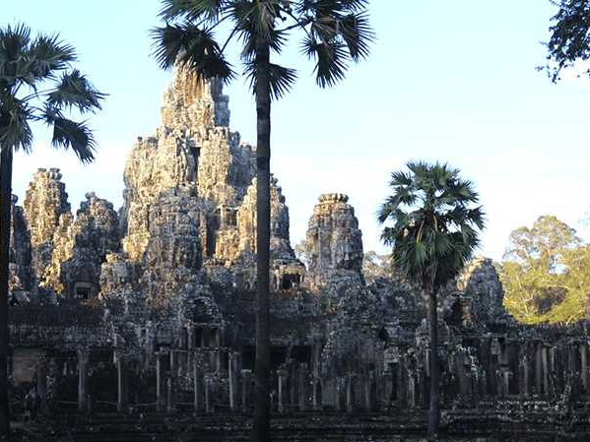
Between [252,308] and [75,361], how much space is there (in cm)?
1381

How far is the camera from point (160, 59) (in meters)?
21.1

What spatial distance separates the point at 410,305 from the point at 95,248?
24448mm

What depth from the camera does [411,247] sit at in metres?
34.6

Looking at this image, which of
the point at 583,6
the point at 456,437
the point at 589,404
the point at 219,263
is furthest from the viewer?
the point at 219,263

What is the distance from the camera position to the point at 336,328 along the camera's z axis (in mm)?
51420

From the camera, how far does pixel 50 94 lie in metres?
26.4

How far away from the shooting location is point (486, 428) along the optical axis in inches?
1454

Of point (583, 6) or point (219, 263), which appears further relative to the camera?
point (219, 263)

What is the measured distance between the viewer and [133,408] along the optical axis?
40125 millimetres

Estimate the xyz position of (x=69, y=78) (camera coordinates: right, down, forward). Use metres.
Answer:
(-5.42, -3.43, 26.52)

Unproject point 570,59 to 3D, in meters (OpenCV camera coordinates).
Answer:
(5.00, -2.93, 20.14)

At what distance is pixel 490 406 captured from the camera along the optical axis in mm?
42672

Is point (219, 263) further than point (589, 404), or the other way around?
point (219, 263)

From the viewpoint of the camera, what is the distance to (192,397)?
45458mm

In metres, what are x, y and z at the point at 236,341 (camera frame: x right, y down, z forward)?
(-2.83, 5.85, 53.79)

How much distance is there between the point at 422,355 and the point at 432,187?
46.7 feet

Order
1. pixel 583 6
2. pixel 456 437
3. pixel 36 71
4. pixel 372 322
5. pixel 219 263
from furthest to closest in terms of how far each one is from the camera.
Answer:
pixel 219 263, pixel 372 322, pixel 456 437, pixel 36 71, pixel 583 6

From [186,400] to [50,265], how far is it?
2798 cm

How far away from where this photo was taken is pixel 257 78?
20.5 metres

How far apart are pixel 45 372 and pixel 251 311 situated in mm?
18491

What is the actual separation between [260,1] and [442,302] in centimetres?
3753

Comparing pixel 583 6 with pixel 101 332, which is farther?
pixel 101 332
